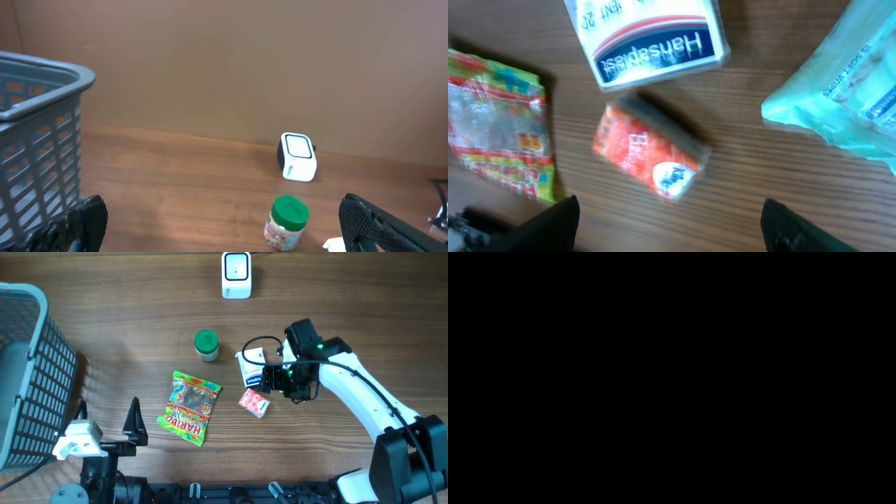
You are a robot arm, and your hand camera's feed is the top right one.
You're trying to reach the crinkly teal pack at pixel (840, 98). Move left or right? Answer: right
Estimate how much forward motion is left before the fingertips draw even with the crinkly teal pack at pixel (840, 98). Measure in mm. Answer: 16 millimeters
